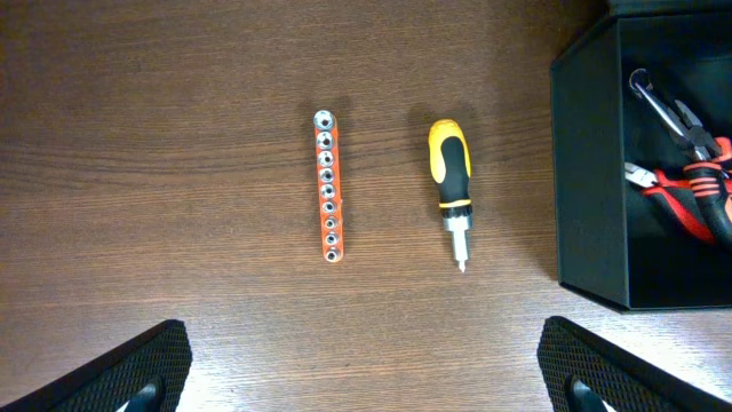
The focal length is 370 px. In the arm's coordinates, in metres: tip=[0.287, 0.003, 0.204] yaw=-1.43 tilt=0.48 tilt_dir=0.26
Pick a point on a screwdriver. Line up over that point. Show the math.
Screwdriver: pixel (448, 147)
Going straight down, the gripper lands at: (381, 254)
Gap right in the picture ≈ 0.049 m
Gap up in the picture ≈ 0.083 m
Picture right, in the arm's axes = (cos(yaw), sin(yaw)) = (cos(-1.43), sin(-1.43)) = (0.140, -0.990)
Picture up, in the arm's axes = (-sin(yaw), cos(yaw)) = (0.990, 0.140)
Move = gap right × picture right + gap up × picture up = 0.049 × (0.140, -0.990) + 0.083 × (0.990, 0.140) = (0.089, -0.037) m
New position = tip + move = (0.287, 0.003) + (0.089, -0.037) = (0.376, -0.034) m
Length of the move = √(0.089² + (-0.037)²) = 0.096 m
Lined up to begin with (within 0.02 m)? 0.096 ≥ 0.02, so no
